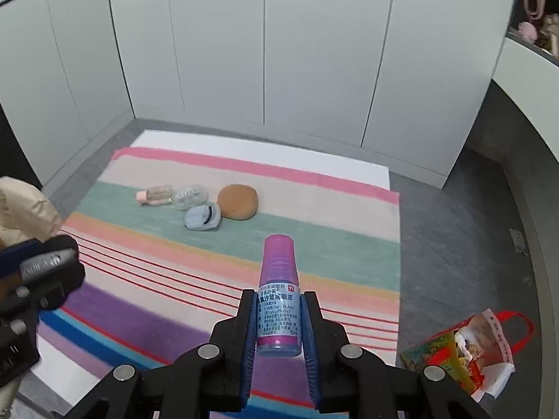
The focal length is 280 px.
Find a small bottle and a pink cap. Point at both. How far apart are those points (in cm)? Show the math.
Small bottle: pixel (279, 294), depth ≈ 11.1 cm
Pink cap: pixel (279, 258), depth ≈ 12.5 cm
Difference in the image plane ≈ 1.3 cm
Depth difference = 12.5 − 11.1 = 1.4 cm
Straight-line distance = √(difference in the image plane² + depth difference²) = √(1.3² + 1.4²) = 1.9 cm
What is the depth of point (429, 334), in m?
0.738
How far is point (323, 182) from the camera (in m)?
0.464
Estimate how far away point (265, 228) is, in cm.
40.0
